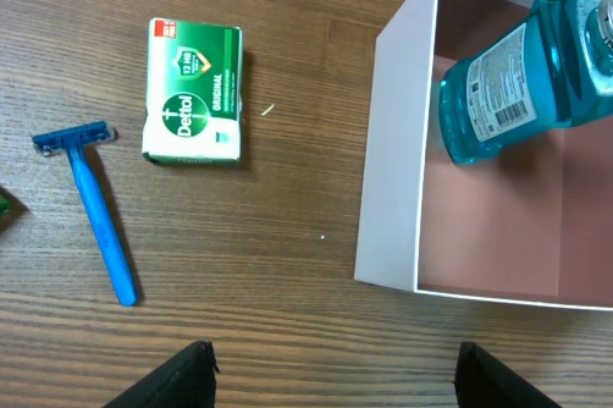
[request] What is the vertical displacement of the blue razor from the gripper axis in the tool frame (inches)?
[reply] 0.5 inches up
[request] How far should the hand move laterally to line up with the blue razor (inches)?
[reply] 6.2 inches to the left
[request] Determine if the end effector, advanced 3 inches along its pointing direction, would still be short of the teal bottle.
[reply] yes
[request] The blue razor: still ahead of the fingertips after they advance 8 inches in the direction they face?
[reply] no
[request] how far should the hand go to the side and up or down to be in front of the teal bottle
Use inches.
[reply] 4.6 inches to the right / 1.7 inches up
